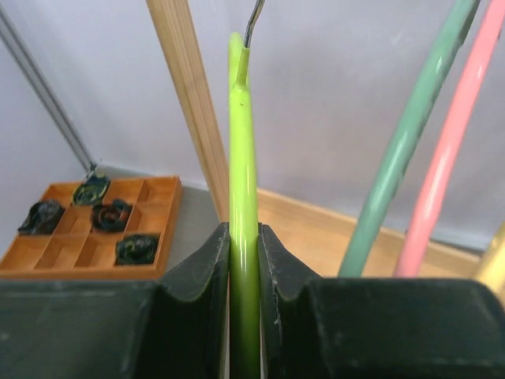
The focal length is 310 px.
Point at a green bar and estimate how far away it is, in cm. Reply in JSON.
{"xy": [245, 272], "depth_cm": 11.4}
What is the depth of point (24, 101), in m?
0.726
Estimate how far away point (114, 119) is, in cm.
76.1
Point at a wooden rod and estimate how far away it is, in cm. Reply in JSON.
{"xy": [170, 15], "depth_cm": 31.8}
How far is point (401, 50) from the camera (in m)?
0.442
